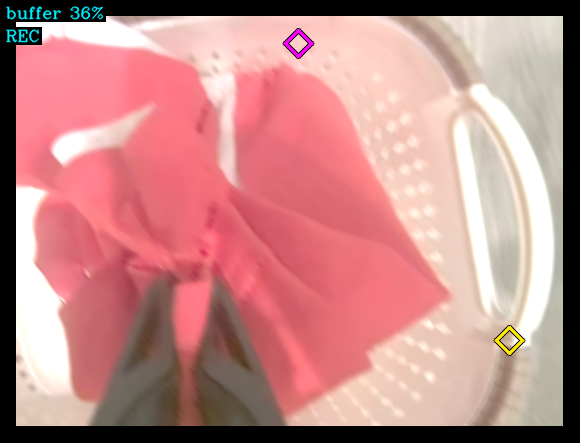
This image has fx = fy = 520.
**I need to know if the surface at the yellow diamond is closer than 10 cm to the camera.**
no

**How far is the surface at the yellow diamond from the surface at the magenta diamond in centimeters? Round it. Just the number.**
18

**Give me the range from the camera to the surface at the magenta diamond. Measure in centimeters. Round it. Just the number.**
28

